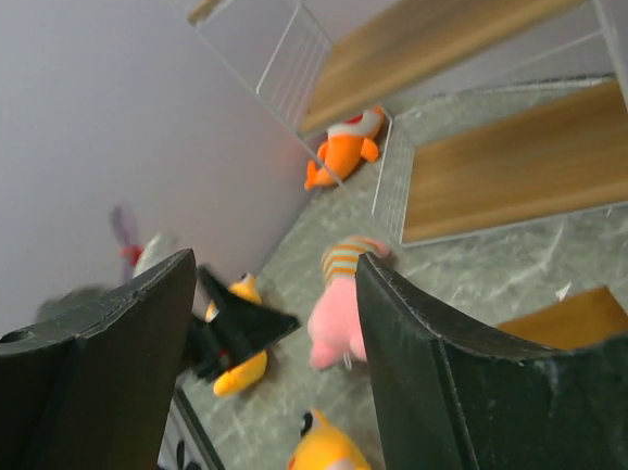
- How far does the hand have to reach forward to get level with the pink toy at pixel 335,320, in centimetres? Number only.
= 14.6
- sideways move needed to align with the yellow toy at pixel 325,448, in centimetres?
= right 4.2
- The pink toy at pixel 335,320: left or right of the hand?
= right
